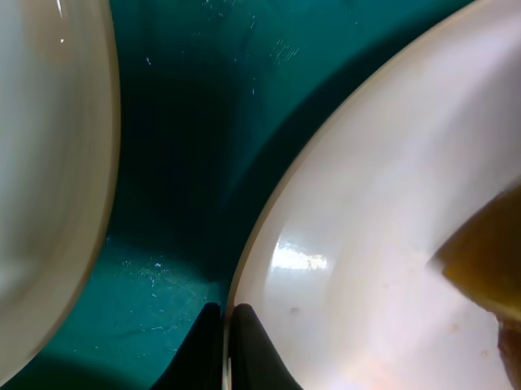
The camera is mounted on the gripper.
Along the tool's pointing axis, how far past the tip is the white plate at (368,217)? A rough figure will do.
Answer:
Around 2 centimetres to go.
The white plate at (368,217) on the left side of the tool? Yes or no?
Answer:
No.
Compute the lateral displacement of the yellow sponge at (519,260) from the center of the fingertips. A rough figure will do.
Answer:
Something like 9 centimetres to the right.
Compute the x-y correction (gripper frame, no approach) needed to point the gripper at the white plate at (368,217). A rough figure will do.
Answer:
It's 4 centimetres to the right and 2 centimetres up in the gripper's frame.
